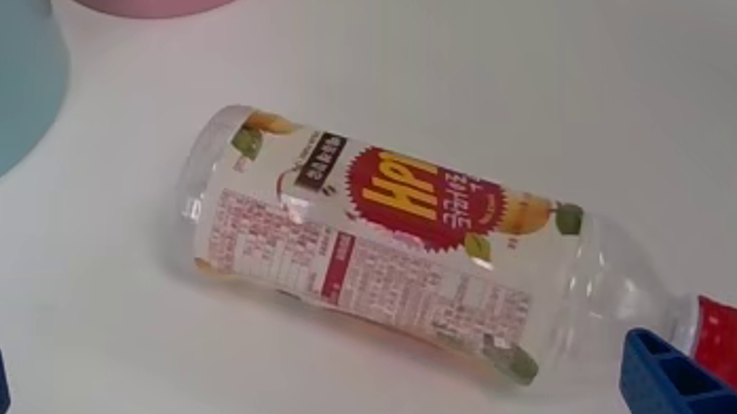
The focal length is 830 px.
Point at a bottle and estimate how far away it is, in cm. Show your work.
Position in the image: (526, 288)
Edges: (443, 348), (500, 186)
Size in pixels = √((500 − 443)² + (348 − 186)²) = 172 px
Physical size ≈ 6.1 cm
Distance from the camera = focal length × physical size ÷ size in pixels = 830 × 6.1 ÷ 172 = 29.4 cm
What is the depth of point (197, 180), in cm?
30.4
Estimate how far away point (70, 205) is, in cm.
37.3
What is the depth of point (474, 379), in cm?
31.8
